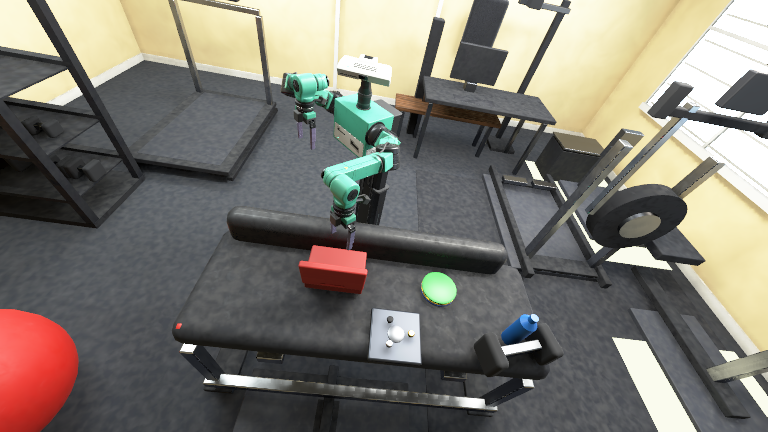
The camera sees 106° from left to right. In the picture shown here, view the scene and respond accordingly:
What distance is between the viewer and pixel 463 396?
6.055 ft

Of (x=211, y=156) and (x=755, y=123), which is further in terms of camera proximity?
(x=211, y=156)

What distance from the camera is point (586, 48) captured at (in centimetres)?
383.6

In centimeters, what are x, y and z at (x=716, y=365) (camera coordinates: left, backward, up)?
(-239.3, -208.1, -107.6)

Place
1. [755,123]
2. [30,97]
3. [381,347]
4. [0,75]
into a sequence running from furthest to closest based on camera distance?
[30,97], [0,75], [755,123], [381,347]

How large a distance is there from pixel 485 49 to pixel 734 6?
2.44m

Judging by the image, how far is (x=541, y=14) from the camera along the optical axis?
359.2 cm

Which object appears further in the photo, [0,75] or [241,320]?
[0,75]

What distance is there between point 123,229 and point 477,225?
3074 millimetres

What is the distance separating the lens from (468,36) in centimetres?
360.5

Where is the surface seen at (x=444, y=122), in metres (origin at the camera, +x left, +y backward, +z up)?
(-0.916, -4.375, 1.415)

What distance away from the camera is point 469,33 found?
3.58 meters

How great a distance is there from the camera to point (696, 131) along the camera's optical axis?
303.1 centimetres

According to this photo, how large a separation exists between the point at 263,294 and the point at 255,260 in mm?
189

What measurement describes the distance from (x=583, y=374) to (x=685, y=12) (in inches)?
167.37

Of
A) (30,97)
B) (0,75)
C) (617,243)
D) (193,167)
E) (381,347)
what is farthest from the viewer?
(30,97)

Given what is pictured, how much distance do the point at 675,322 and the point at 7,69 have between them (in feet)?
16.66

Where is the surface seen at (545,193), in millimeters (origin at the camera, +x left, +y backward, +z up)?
(-1918, -3434, 267)

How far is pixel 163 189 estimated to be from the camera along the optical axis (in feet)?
8.58

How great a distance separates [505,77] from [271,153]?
133.51 inches

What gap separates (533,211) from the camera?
316.5cm

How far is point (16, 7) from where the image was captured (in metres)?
2.68
